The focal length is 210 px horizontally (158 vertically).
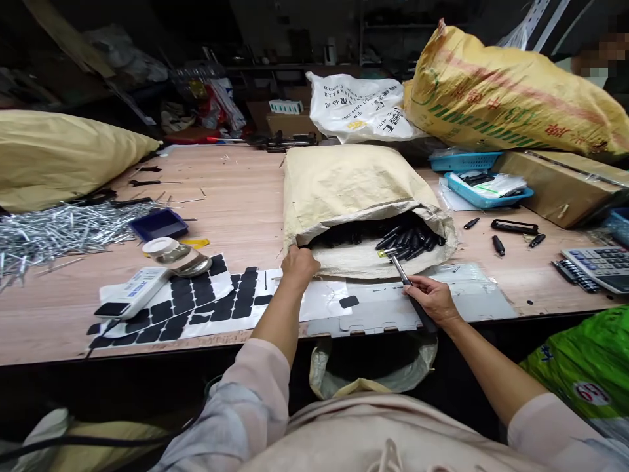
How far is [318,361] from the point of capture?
16.99 inches

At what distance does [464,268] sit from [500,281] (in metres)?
0.083

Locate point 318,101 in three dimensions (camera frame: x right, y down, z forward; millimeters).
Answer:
(22, -779, 929)

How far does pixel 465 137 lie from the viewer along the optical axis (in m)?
0.569

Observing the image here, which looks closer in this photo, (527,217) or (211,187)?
(527,217)

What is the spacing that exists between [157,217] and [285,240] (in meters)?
0.419

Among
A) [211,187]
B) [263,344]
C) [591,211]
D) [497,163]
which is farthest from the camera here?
[211,187]

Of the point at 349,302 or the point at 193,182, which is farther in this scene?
the point at 193,182

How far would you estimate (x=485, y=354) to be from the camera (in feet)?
0.875

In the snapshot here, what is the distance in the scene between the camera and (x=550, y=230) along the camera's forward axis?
488mm

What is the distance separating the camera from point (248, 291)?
519mm

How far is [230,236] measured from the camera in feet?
2.185

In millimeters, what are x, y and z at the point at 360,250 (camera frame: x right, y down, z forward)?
(122, 53, 542)

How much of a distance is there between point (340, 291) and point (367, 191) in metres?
0.352

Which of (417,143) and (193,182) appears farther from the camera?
(193,182)

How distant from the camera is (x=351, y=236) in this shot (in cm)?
56.1

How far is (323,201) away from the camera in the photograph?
1.857 feet

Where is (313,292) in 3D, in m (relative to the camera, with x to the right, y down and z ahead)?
(0.000, 0.167, 0.471)

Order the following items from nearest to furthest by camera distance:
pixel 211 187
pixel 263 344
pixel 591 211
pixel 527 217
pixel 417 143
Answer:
1. pixel 263 344
2. pixel 591 211
3. pixel 527 217
4. pixel 417 143
5. pixel 211 187

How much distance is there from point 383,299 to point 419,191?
0.398 metres

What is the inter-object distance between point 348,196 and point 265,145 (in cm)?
73.3

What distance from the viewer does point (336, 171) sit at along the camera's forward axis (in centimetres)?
58.3

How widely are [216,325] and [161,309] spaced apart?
0.142m
